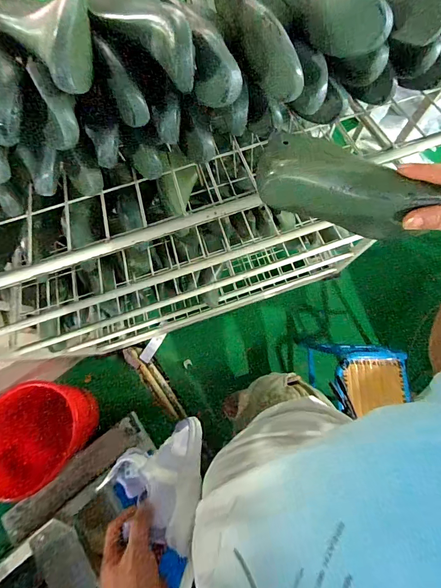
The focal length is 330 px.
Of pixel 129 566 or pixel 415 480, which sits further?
pixel 129 566

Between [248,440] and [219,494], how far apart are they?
99 mm

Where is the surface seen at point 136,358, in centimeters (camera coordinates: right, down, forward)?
(-37.1, 26.3, 160.3)

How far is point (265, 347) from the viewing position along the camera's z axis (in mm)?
1552

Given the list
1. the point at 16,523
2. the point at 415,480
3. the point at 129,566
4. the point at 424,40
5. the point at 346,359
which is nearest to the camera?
the point at 415,480

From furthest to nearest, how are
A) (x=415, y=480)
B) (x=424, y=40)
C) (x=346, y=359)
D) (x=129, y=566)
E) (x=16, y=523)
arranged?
(x=16, y=523)
(x=346, y=359)
(x=129, y=566)
(x=424, y=40)
(x=415, y=480)

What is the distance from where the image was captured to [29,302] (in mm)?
953

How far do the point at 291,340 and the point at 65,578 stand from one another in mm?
1043

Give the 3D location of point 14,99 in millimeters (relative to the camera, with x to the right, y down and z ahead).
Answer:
(-196, -188, 298)

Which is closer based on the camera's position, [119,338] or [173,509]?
[173,509]

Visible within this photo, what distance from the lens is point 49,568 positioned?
76.6 cm

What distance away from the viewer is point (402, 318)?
4.399 ft

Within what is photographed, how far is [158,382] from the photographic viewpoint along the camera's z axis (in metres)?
1.572

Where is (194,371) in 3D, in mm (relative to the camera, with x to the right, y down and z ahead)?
(-103, 324, 1587)

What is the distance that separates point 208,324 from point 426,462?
134.8 centimetres

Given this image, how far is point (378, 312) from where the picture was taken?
1.422m

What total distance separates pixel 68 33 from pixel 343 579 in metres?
0.450

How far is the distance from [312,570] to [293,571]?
2.4cm

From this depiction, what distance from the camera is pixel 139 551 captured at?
1.703 ft

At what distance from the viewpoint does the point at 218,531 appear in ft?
1.359

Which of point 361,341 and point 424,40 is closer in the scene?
point 424,40

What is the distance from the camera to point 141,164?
1.435 feet

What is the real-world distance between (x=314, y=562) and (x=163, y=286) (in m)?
0.868
